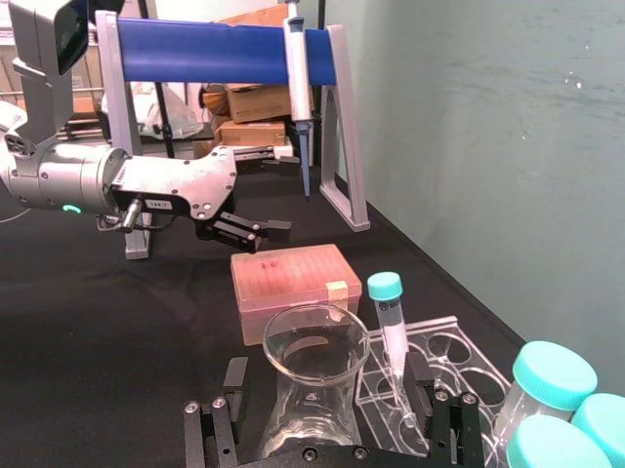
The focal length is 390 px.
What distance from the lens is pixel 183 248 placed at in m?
0.508

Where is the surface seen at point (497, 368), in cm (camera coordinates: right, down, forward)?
(16.8, 12.0, 34.3)

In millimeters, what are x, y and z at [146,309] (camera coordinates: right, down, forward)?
(-170, 77, 397)

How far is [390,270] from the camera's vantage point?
48.3 centimetres

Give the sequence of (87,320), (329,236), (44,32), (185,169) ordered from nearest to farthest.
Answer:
1. (44,32)
2. (185,169)
3. (87,320)
4. (329,236)

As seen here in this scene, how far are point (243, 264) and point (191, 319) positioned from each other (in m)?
0.077

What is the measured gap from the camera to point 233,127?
180.6 centimetres

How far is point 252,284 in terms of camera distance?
35.9cm

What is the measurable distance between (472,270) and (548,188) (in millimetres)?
315

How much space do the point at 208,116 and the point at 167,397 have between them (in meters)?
2.192

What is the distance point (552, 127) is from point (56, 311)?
32.78 inches

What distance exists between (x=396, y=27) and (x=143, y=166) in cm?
109.7

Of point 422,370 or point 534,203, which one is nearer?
point 422,370

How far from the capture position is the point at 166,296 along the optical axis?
16.46 inches

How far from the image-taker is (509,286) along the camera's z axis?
87.3cm

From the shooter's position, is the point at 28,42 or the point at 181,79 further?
the point at 181,79

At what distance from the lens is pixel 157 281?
17.42 inches

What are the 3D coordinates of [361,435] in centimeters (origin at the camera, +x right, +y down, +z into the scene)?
(3.8, 15.1, 28.8)

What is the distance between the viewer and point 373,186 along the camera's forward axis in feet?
4.831

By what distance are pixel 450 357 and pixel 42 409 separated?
1.069 feet

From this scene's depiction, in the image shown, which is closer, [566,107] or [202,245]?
[202,245]

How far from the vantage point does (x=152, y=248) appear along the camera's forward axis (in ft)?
1.655

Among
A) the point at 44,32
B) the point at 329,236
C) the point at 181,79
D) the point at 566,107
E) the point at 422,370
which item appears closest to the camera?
the point at 422,370
